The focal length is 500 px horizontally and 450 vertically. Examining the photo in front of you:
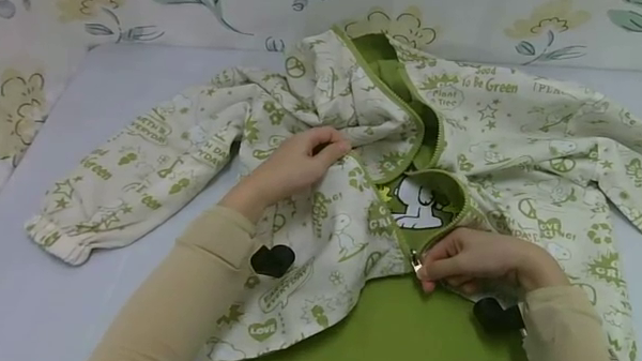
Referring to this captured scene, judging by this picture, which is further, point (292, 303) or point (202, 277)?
point (292, 303)

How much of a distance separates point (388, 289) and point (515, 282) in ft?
0.44

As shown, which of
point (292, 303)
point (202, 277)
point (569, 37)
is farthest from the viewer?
point (569, 37)

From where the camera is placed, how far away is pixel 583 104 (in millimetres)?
579

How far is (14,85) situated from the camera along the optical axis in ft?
2.16

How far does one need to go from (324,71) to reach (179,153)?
0.712 ft

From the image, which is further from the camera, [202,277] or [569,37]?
[569,37]

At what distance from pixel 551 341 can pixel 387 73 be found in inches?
16.54

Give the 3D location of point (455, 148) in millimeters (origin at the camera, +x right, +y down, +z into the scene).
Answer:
(156, -41, 564)

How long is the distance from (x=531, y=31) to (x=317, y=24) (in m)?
0.30

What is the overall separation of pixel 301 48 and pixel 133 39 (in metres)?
0.31

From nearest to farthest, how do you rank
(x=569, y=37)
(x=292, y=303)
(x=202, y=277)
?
(x=202, y=277)
(x=292, y=303)
(x=569, y=37)

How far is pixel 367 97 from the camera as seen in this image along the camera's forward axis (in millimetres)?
565

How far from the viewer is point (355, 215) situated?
1.647 feet

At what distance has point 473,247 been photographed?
0.47 meters

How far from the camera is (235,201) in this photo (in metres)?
0.47

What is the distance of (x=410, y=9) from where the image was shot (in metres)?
0.67

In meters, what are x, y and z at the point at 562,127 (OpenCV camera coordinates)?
(0.317, -0.077, 0.620)

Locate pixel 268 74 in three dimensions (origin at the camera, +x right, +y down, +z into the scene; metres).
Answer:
(-0.066, -0.155, 0.666)

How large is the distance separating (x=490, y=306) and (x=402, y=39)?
0.44m

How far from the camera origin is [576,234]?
547 mm

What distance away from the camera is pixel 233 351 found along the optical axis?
474 millimetres
